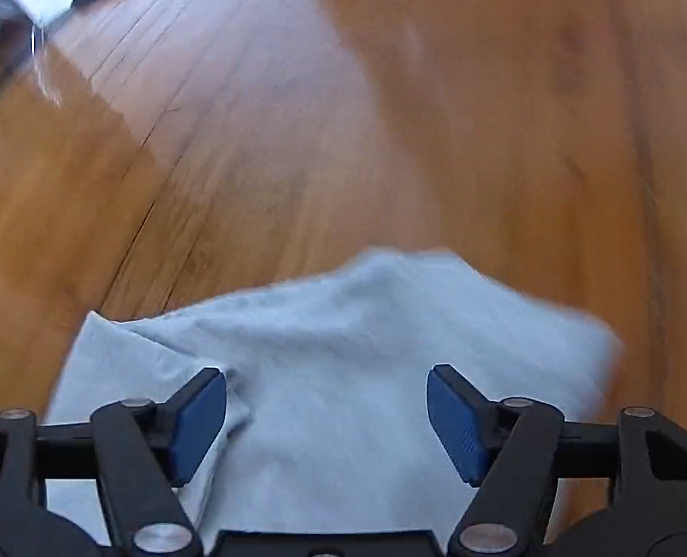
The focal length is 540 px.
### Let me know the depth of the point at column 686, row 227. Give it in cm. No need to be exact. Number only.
24

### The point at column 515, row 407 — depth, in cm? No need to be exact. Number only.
10

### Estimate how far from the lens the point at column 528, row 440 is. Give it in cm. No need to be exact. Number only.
8

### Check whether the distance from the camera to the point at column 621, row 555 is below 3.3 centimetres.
No.

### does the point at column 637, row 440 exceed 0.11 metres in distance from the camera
No.

